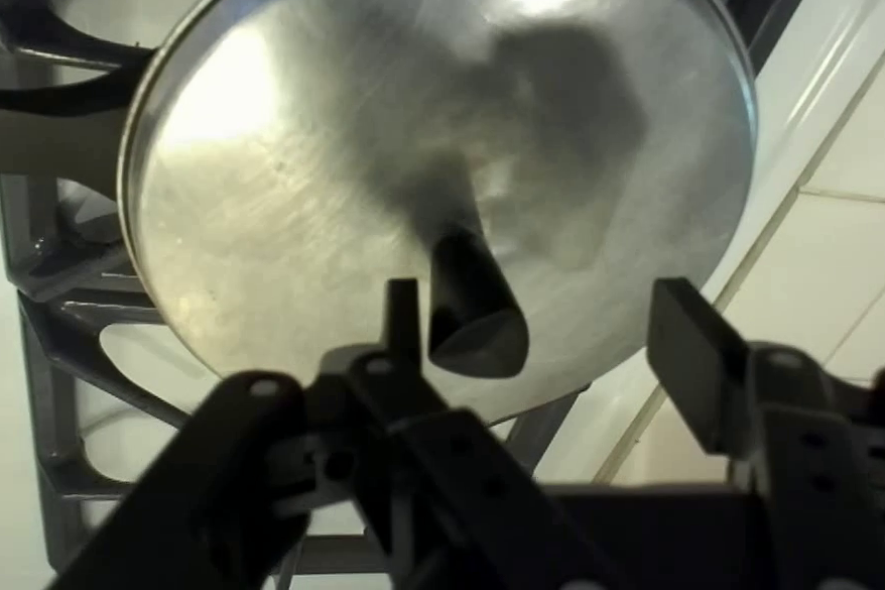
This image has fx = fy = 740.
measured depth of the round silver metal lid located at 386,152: 17 centimetres
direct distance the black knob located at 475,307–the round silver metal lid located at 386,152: 4 centimetres
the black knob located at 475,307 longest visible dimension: 3 centimetres
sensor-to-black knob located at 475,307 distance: 16 centimetres
